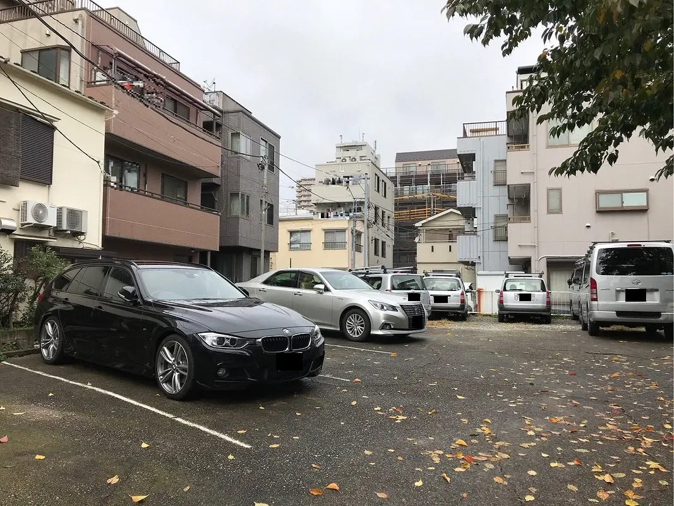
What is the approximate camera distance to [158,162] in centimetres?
1773

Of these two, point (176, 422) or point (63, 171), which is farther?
point (63, 171)

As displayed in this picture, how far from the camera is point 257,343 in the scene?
5203 mm

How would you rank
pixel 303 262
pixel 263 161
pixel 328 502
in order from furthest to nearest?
1. pixel 303 262
2. pixel 263 161
3. pixel 328 502

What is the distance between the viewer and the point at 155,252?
18438mm

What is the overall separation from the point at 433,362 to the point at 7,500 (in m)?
6.07

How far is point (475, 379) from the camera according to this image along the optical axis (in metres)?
6.80

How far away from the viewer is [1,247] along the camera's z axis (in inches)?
372

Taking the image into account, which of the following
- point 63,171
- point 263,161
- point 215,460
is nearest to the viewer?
point 215,460

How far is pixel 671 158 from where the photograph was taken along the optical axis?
6.62m

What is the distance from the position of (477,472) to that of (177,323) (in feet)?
10.7

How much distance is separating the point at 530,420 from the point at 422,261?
3542 cm

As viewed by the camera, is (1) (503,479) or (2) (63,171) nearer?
(1) (503,479)

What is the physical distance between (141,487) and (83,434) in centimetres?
130

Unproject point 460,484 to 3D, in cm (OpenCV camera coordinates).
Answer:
(84, 158, 347)

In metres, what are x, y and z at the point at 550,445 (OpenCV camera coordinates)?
(1.79, 1.61, 4.27)

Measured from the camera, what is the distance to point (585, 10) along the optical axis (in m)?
4.66

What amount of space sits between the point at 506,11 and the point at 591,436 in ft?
13.9

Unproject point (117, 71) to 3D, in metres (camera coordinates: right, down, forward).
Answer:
(-6.91, -5.71, 16.02)

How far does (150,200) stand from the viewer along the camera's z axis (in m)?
16.3

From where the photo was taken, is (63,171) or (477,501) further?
(63,171)

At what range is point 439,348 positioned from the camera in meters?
9.55

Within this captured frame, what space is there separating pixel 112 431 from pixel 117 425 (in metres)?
0.15
